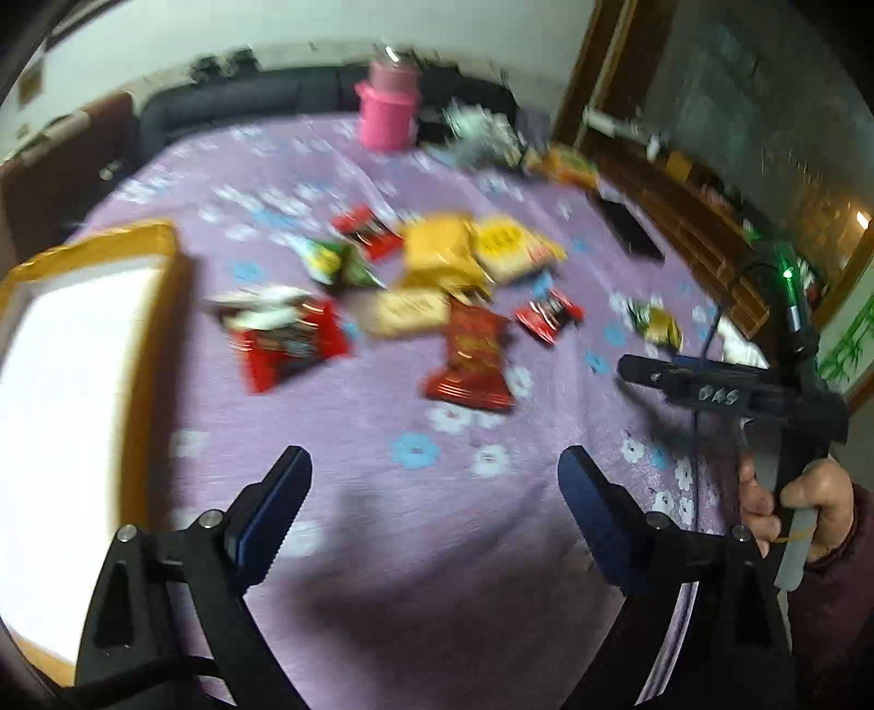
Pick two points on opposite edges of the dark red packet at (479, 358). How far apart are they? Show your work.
True size ~ 6.0 cm
Edge pixels: (464, 406), (494, 312)
Apparent size = sqrt((494 - 464)**2 + (406 - 312)**2) = 99 px
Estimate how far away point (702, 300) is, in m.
0.346
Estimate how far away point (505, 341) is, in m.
0.231
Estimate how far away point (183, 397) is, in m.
0.154
